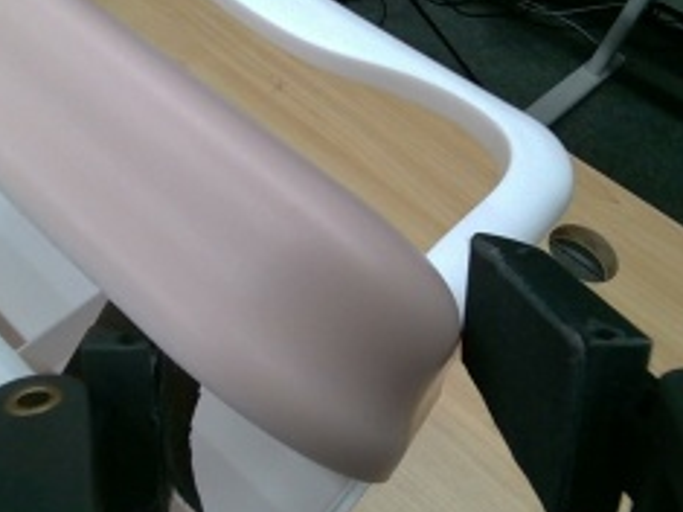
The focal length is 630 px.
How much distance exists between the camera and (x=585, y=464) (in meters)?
0.077

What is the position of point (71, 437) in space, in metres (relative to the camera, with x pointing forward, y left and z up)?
(0.060, 0.027, -0.018)

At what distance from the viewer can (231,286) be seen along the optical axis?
79 millimetres

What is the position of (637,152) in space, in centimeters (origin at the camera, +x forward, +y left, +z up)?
(157.8, -70.6, 24.9)

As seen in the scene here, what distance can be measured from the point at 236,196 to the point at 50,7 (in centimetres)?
4.1

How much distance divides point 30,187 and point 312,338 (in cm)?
4.4

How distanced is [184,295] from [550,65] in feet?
5.947

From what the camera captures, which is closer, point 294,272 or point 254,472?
point 294,272

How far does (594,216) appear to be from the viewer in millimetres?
475

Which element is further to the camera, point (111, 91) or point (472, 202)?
point (472, 202)

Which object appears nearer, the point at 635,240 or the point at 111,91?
the point at 111,91

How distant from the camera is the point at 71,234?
3.22 inches

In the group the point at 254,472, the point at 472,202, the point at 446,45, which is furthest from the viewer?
the point at 446,45

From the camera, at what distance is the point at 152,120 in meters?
0.083

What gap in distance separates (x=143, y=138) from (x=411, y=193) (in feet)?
1.237

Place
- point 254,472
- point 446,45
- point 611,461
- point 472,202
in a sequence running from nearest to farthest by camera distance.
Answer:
point 611,461
point 254,472
point 472,202
point 446,45

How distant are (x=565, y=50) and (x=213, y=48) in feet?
4.950

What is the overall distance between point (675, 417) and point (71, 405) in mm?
63

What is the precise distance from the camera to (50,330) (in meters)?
0.222

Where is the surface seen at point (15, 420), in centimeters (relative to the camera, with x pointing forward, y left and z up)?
(6.2, 3.3, -1.7)

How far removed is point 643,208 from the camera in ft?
1.611

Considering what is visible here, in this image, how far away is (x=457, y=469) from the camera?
1.121ft

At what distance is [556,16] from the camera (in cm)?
181.8
